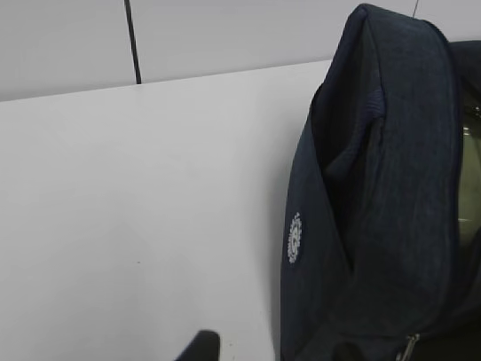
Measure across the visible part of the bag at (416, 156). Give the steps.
Real span ≈ 18.7 cm
Edge pixels: (414, 343), (418, 19)
Span in the image = √((418 − 414)² + (343 − 19)²) = 324 px
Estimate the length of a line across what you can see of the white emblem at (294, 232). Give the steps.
Real span ≈ 3.4 cm
Edge pixels: (291, 263), (297, 213)
Span in the image = √((297 − 291)² + (263 − 213)²) = 50 px
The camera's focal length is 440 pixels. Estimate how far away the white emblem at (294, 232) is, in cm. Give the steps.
Distance from the camera = focal length × real span ÷ span in the image = 440 × 3.4 ÷ 50 = 29.9 cm
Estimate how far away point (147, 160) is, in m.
0.44
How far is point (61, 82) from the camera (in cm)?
50.7
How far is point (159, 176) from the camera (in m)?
0.43
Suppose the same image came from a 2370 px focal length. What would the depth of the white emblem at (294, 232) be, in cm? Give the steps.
Distance from the camera = focal length × real span ÷ span in the image = 2370 × 3.4 ÷ 50 = 161.2 cm
